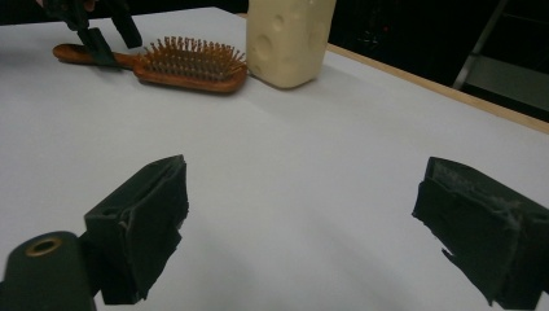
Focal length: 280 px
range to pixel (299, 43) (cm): 31.3
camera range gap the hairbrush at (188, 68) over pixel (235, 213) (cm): 11.9
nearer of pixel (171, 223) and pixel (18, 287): pixel (18, 287)
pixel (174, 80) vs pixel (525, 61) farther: pixel (525, 61)
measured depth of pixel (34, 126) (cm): 24.9
